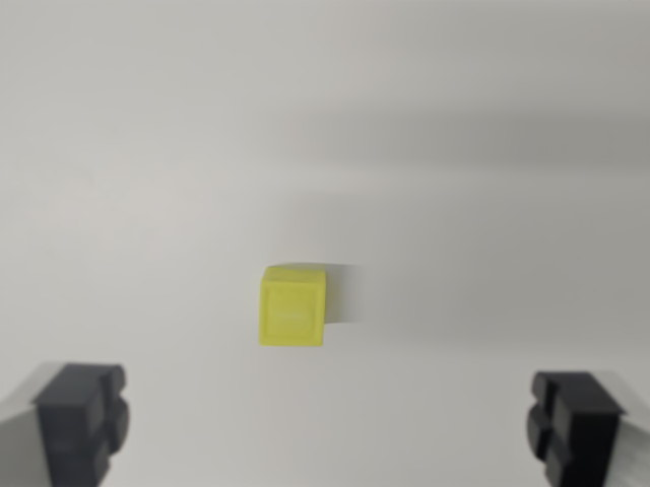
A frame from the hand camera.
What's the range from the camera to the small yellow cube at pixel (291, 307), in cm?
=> About 42.3 cm.
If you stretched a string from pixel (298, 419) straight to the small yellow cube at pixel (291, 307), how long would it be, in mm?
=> Straight line: 136 mm.
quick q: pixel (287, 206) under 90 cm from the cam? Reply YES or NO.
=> YES.
